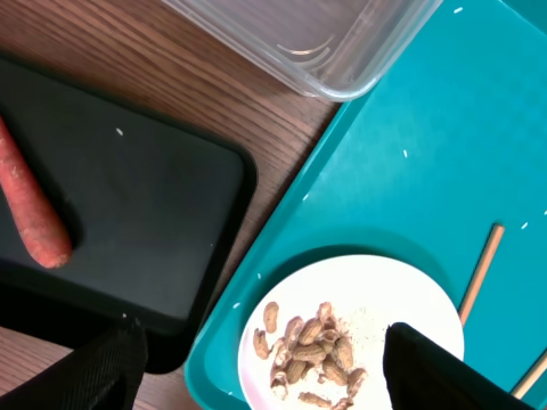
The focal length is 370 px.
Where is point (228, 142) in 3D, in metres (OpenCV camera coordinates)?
(-0.034, -0.047, 0.282)

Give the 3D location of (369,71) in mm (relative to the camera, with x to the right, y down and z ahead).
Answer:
(47, -65, 181)

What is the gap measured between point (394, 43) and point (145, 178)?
0.645 feet

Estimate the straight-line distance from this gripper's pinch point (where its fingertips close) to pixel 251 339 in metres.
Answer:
0.229

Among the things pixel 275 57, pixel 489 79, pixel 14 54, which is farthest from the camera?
pixel 489 79

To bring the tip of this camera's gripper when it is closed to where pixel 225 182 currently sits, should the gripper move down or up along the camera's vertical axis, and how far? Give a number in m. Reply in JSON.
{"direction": "up", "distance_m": 0.051}

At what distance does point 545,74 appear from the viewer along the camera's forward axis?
28.3cm

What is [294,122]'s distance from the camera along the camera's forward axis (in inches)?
11.15

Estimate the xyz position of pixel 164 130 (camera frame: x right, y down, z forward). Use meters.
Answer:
(-0.082, -0.056, 0.276)

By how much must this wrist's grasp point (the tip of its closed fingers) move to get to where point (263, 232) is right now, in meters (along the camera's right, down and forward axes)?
(-0.005, -0.013, 0.189)

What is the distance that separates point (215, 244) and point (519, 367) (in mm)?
297

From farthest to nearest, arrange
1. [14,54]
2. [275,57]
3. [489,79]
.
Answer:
1. [489,79]
2. [14,54]
3. [275,57]

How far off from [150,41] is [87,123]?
0.076 metres

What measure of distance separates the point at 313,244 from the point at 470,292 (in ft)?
0.462

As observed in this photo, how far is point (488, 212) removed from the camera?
0.995 feet

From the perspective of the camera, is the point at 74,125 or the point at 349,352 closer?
the point at 74,125

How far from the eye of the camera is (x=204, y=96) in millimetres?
275

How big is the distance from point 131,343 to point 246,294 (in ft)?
0.741

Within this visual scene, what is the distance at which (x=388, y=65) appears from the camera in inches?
6.89

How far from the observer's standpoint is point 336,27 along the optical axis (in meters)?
0.268

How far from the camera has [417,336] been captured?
82 mm

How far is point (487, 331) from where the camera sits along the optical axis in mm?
327

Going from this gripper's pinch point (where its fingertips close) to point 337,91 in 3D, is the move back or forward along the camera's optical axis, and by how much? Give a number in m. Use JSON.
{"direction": "forward", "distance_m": 0.079}

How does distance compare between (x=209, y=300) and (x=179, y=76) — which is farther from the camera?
(x=209, y=300)

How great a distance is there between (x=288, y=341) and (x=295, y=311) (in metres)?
0.025

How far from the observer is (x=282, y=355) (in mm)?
313
